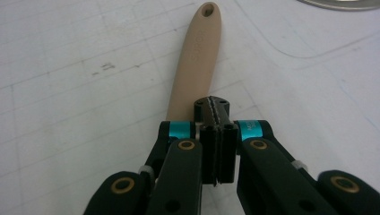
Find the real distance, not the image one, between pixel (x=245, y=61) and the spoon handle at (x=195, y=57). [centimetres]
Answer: 5 centimetres
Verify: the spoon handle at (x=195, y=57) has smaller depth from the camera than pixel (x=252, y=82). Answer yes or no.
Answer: Yes
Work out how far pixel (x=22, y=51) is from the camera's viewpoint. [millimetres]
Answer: 140 millimetres
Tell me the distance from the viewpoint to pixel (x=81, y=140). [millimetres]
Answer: 115 millimetres
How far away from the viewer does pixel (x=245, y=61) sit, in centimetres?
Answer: 13 centimetres
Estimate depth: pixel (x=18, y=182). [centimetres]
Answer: 11 centimetres
